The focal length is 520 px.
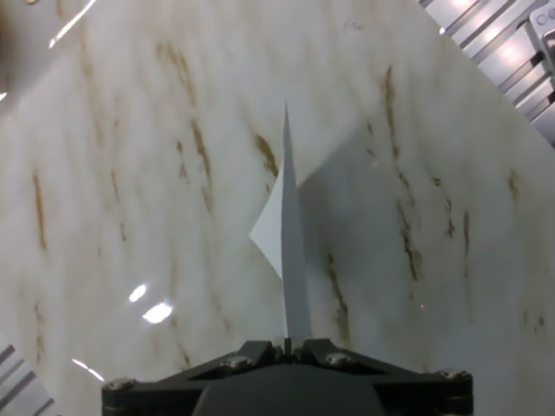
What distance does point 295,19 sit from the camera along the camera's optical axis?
1.793ft

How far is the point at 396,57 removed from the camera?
0.536 m

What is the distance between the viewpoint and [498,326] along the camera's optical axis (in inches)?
21.63

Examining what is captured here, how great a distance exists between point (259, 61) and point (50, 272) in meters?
0.343

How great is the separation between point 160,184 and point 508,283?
0.391 meters

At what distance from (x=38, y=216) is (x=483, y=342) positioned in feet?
1.700

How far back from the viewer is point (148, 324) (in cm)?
61.1

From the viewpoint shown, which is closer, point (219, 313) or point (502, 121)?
point (502, 121)

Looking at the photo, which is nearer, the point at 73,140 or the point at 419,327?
the point at 419,327

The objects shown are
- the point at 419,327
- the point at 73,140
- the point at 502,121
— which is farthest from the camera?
the point at 73,140

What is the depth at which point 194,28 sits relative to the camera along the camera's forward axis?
564mm

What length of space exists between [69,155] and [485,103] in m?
0.456

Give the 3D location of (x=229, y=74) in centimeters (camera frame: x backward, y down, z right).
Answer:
(-56.4, -14.4, -5.2)

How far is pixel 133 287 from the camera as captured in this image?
0.609m

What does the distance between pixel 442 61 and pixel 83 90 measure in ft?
1.278

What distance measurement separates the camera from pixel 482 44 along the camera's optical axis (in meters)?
0.523

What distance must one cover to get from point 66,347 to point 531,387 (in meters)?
0.526

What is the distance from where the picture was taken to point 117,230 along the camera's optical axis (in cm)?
60.4

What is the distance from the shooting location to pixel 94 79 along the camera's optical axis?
0.588 meters

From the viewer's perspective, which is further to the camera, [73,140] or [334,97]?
[73,140]

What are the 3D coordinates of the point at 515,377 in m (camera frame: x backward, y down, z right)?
(-0.553, 0.181, 0.254)

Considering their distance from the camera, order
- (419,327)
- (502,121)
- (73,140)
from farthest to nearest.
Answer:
1. (73,140)
2. (419,327)
3. (502,121)

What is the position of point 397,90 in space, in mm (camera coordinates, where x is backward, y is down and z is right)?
(-539, -122, 125)
